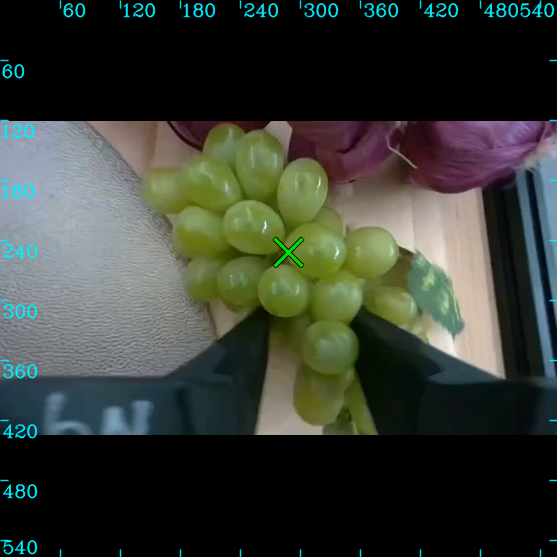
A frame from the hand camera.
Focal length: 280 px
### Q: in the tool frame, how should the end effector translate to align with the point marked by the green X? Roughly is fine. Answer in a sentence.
Centering the claw on the point marked by the green X means moving it 0.01m left and 0.03m up.

